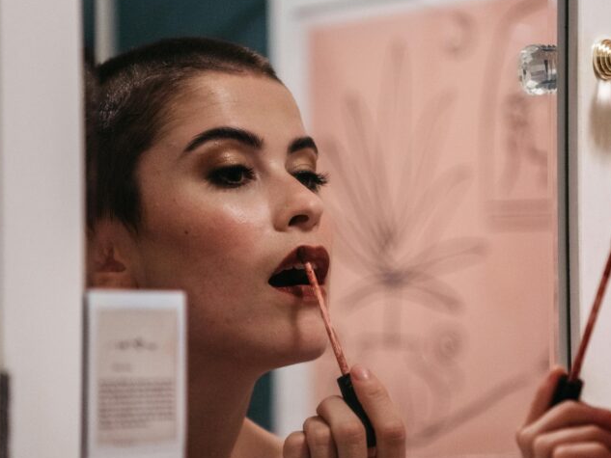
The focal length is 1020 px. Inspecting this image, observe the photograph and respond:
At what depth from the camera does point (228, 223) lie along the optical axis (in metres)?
0.82

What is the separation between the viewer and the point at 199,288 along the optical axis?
2.61ft

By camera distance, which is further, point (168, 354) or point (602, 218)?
point (602, 218)

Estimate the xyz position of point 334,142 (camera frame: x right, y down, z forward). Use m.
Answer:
(0.03, -0.08, 0.92)

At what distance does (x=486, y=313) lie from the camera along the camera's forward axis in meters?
1.04

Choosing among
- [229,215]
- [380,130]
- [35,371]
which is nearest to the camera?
[35,371]

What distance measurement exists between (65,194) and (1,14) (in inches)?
5.0

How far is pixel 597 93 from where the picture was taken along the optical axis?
102 centimetres

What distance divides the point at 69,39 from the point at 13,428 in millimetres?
269

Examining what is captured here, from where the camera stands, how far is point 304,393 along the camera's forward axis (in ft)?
2.79

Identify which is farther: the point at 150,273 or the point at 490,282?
the point at 490,282

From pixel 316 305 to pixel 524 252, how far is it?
282mm

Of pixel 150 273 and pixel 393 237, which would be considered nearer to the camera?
pixel 150 273

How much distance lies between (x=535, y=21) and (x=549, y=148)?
13cm

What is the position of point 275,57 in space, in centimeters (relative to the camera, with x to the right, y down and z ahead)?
(-3, -15, 89)

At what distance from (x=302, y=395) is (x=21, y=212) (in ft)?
0.92

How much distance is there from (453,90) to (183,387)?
50 cm

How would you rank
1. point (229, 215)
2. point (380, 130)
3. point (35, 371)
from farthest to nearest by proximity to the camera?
point (380, 130)
point (229, 215)
point (35, 371)

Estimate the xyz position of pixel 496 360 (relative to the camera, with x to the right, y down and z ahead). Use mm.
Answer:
(197, 136, 1044)

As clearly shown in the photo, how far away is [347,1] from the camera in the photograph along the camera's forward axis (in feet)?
3.23

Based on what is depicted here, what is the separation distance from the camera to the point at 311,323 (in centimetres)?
87

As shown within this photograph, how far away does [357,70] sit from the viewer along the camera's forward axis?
103 centimetres

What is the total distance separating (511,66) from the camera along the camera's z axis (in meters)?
1.09
